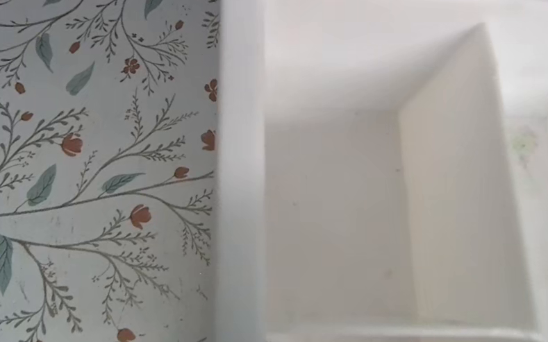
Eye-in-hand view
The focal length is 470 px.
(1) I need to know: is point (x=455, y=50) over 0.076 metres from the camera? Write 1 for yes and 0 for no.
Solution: 1
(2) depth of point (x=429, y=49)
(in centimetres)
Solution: 14.7
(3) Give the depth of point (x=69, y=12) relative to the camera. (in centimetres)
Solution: 36.3
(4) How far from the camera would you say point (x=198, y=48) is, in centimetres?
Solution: 37.2
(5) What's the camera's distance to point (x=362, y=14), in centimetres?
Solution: 13.0
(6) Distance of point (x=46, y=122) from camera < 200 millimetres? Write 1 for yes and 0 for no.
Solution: 0
